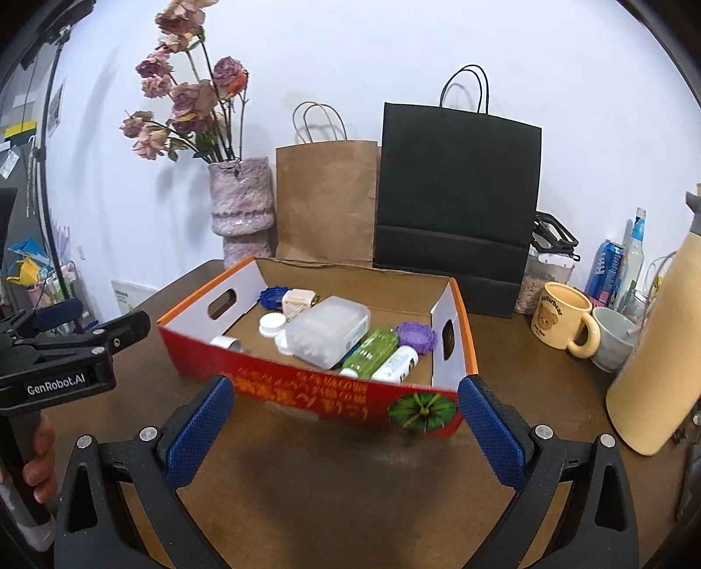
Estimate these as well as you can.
true distance the point at column 342, row 266 to the point at column 367, row 384:
9 inches
depth separation the point at column 284, row 409 to the point at column 433, row 102:
5 inches
true distance the point at column 433, row 102 to the point at column 378, row 315:
16 inches
more distant of the point at column 367, row 384 / the point at column 275, row 265:
the point at column 275, row 265
depth reading for the point at column 378, row 315:
16 inches
